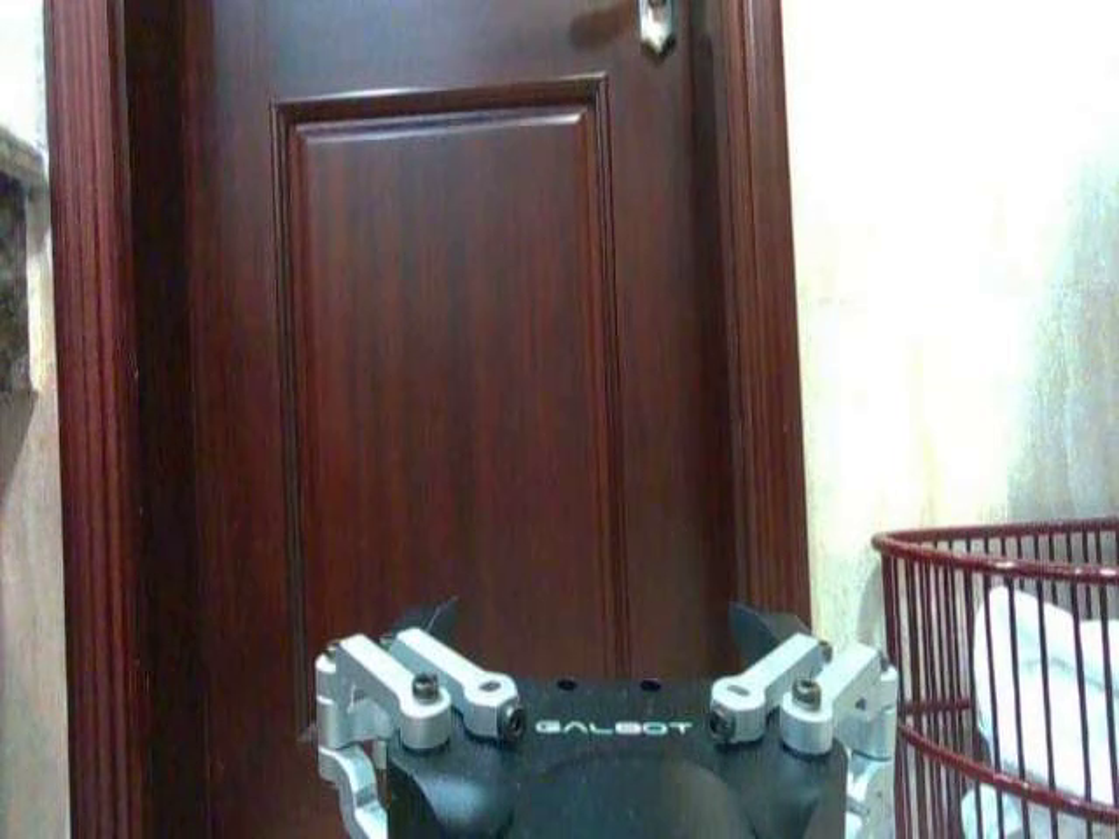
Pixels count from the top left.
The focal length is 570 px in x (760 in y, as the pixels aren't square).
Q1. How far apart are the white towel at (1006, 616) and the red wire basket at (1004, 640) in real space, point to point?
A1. The estimated distance from the red wire basket at (1004, 640) to the white towel at (1006, 616) is 1.7 cm.

